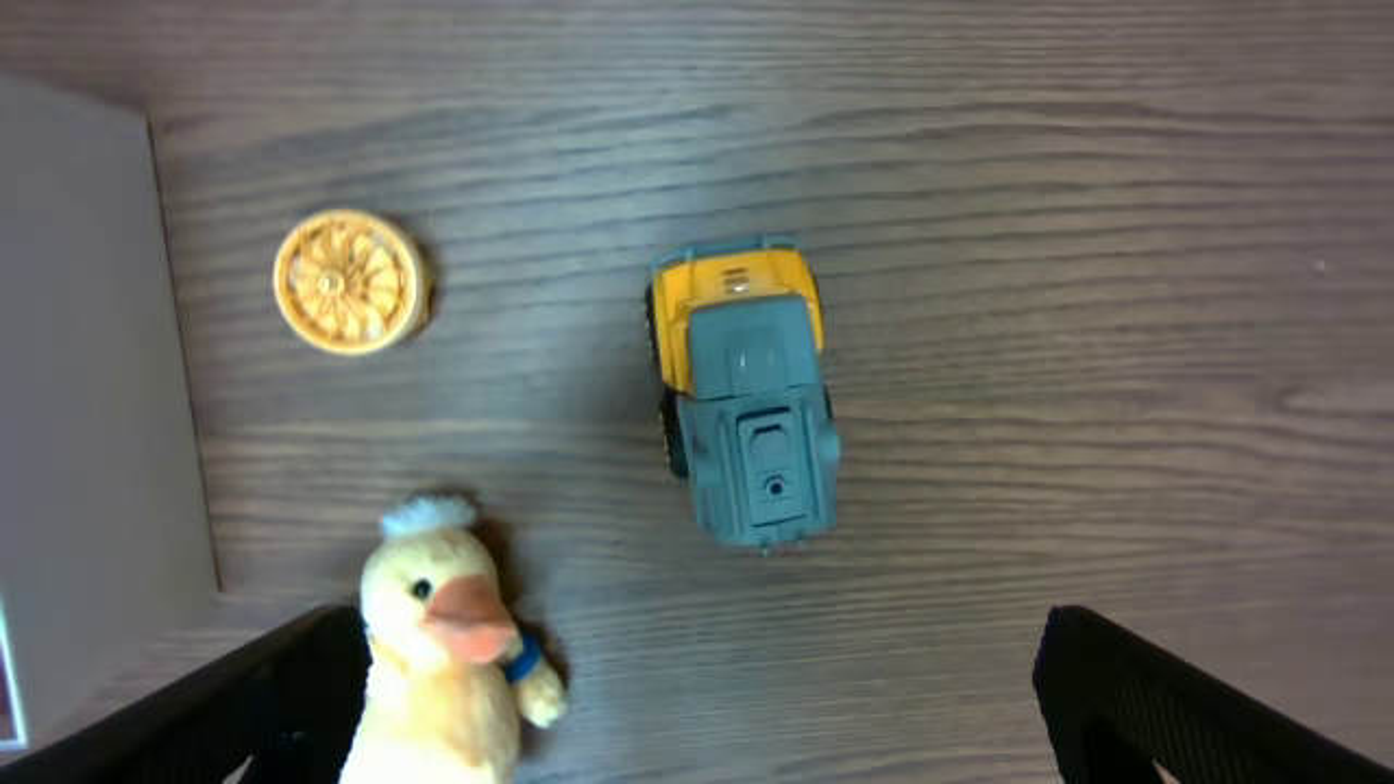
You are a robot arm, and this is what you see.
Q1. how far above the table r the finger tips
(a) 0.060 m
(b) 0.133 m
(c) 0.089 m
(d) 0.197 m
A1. (d)

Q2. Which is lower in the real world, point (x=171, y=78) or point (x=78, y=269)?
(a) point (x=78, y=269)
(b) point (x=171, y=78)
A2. (b)

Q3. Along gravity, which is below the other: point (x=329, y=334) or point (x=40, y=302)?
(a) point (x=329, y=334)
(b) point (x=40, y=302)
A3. (a)

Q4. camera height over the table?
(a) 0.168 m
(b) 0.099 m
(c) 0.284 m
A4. (c)

